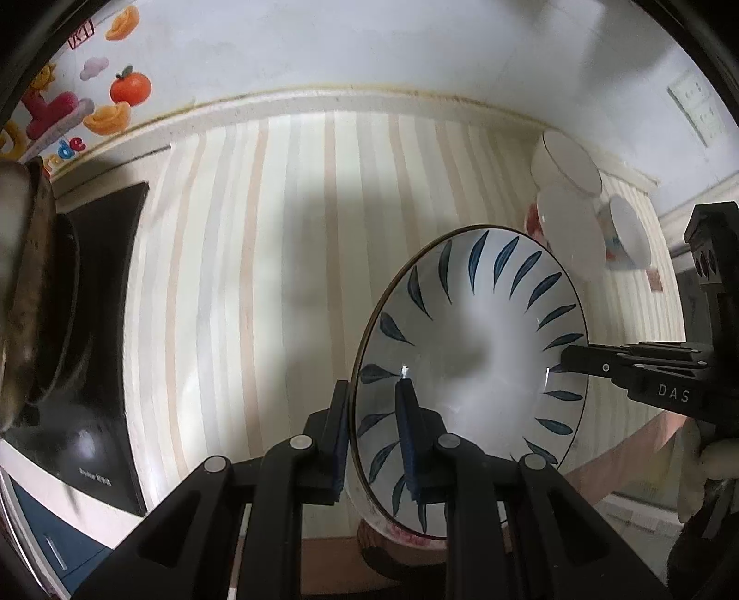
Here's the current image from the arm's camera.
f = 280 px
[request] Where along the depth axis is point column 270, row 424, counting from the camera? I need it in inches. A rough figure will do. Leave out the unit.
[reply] 9
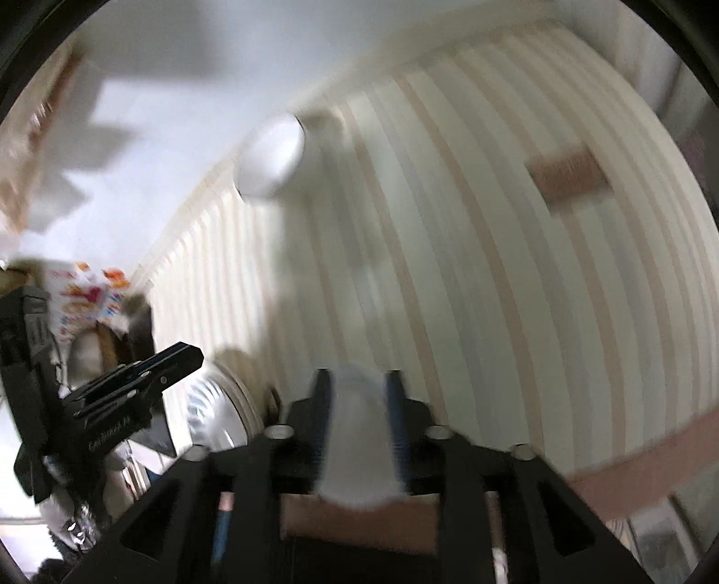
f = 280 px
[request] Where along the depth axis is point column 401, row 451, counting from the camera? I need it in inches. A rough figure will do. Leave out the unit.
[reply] 3
